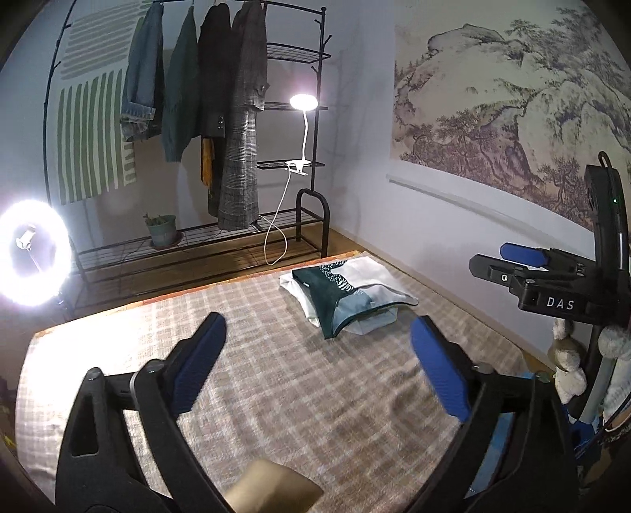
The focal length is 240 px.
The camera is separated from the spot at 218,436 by 26.1 cm.
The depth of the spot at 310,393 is 35.1 cm.
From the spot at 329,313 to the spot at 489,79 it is 109.3 cm.
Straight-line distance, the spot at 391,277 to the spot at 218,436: 51.7 cm.
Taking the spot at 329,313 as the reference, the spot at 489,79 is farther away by 13.6 cm.
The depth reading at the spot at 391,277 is 59.2 cm.
